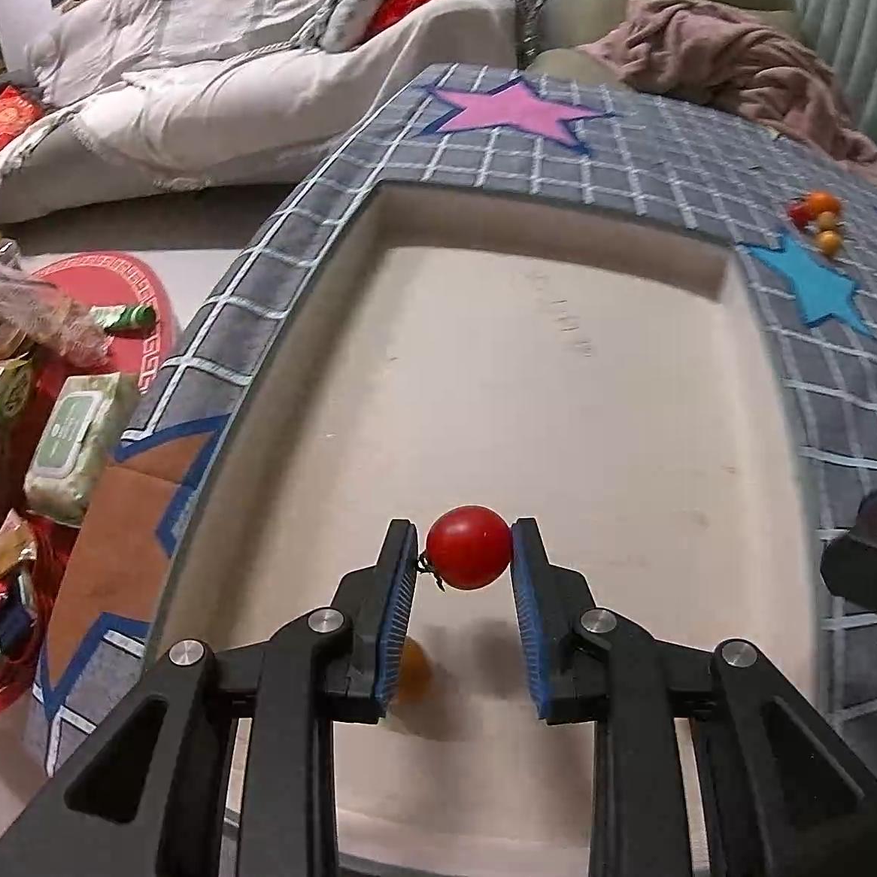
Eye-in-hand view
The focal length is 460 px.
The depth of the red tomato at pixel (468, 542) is 4.4 inches.
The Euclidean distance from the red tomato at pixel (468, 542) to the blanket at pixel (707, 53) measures 41.2 inches.
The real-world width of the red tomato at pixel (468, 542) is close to 0.9 inches.
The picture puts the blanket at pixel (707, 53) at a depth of 24.9 inches.
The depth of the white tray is 8.0 inches.
